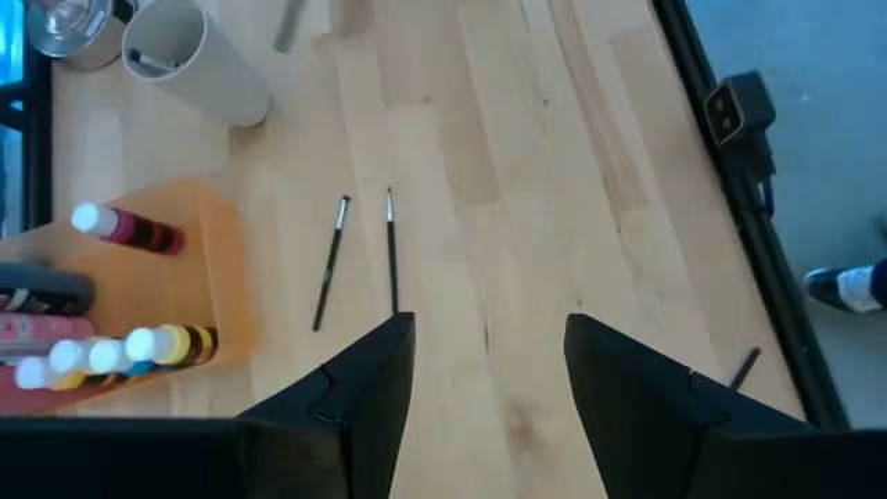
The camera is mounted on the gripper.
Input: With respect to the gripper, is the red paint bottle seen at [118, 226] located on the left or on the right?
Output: left
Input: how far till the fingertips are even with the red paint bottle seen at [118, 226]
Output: 302 millimeters
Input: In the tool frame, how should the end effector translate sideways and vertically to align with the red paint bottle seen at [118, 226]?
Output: left by 319 millimeters, down by 62 millimeters
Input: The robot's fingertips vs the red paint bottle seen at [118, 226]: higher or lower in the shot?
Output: lower
